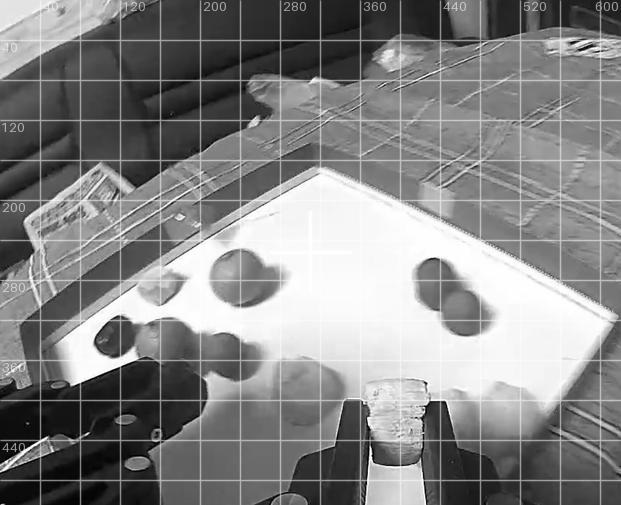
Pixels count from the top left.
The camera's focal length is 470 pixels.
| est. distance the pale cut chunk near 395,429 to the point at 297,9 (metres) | 1.21 |
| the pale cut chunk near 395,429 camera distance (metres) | 0.10 |
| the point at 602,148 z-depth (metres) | 0.33 |
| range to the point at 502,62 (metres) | 0.49 |
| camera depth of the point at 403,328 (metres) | 0.23 |
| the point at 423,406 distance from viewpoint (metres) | 0.11 |
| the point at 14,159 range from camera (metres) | 1.00 |
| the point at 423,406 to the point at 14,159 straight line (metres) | 1.21 |
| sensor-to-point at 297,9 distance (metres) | 1.11 |
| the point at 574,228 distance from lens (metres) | 0.27 |
